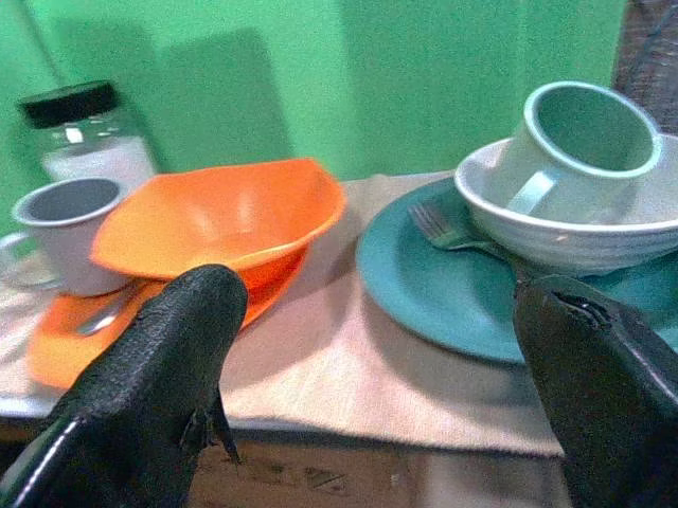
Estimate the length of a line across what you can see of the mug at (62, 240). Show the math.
True span: about 9.2 cm
Endpoints: (58, 182), (67, 291)
Span in pixels = sqrt((67 - 58)^2 + (291 - 182)^2) = 109 px
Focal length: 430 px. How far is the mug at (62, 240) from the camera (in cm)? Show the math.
Distance = focal length * true span / span in pixels = 430 * 9.2 / 109 = 36.3 cm
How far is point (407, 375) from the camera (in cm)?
23.6
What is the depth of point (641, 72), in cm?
45.9
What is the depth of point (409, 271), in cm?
29.1
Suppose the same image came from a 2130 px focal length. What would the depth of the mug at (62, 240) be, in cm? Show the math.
Distance = focal length * true span / span in pixels = 2130 * 9.2 / 109 = 179.8 cm
